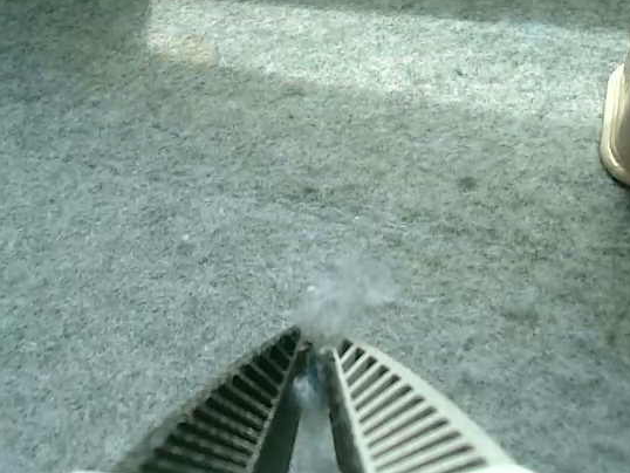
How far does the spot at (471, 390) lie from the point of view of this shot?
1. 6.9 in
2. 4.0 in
1
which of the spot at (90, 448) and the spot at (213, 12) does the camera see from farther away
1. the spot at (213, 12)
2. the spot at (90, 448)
1
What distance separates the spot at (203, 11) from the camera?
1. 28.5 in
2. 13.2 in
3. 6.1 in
2
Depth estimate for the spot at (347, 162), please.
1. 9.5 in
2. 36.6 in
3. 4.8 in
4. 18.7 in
1
